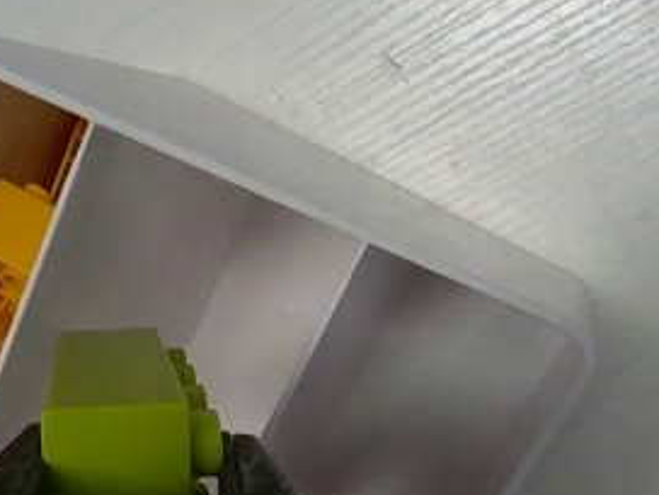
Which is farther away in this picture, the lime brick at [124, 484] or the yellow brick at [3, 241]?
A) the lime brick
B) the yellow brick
B
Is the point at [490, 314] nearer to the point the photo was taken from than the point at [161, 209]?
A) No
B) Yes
A
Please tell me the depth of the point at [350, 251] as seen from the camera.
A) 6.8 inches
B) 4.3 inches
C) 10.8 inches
C
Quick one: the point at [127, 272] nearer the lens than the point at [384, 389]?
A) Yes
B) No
A
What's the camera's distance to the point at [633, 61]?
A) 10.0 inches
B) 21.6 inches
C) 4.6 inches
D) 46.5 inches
A
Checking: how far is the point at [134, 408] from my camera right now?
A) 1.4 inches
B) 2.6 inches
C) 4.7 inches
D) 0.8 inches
C
